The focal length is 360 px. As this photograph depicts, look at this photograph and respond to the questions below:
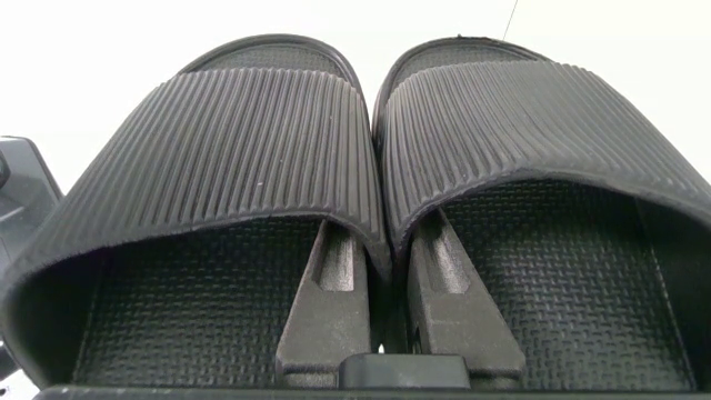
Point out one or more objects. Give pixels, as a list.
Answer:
- slippers (267, 167)

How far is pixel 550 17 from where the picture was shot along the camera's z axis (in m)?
0.43

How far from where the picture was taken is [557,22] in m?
0.43
